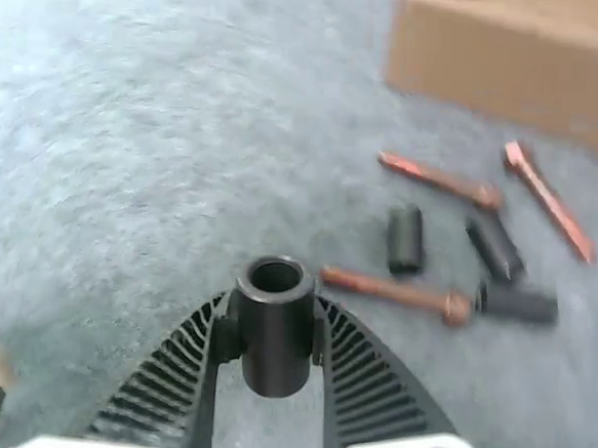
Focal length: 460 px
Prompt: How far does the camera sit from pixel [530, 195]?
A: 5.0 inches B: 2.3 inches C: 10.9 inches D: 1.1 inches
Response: C

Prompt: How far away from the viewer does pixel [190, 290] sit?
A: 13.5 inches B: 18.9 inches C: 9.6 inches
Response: C

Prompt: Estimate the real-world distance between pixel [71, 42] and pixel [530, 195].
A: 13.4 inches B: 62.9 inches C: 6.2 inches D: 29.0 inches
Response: A

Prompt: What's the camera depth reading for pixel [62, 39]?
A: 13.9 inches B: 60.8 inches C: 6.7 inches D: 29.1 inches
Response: A

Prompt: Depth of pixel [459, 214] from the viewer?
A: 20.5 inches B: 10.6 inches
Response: B

